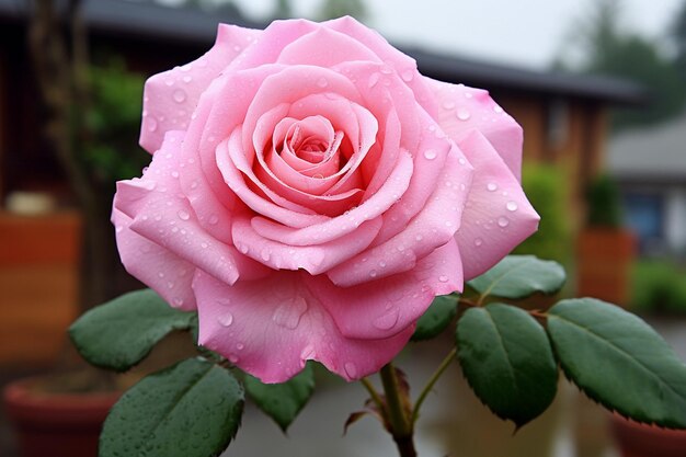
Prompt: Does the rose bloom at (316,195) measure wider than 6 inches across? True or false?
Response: False

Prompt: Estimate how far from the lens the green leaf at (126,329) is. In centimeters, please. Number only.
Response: 37.8

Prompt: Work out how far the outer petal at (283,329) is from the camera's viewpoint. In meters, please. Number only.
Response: 0.288

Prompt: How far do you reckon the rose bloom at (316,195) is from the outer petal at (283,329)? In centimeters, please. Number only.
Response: 3.4

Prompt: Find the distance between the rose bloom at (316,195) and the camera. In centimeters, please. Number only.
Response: 29.5

